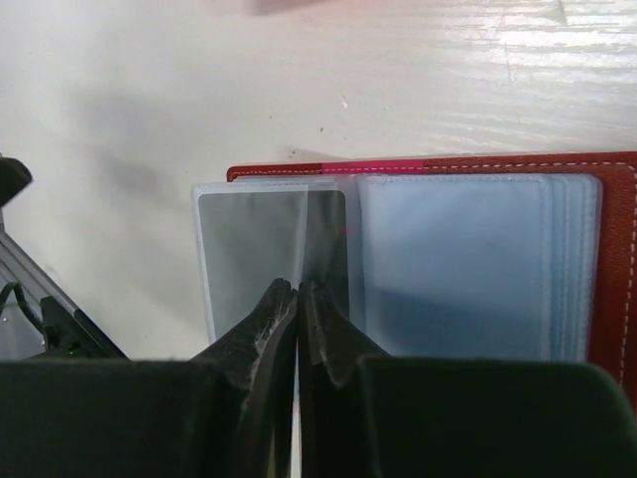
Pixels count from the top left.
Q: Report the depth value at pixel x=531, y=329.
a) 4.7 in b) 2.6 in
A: a
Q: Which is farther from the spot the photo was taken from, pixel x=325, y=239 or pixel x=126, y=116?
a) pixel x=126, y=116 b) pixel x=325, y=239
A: a
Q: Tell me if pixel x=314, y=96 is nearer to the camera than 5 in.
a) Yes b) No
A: b
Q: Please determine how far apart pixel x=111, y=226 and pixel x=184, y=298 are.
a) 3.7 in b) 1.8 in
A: a
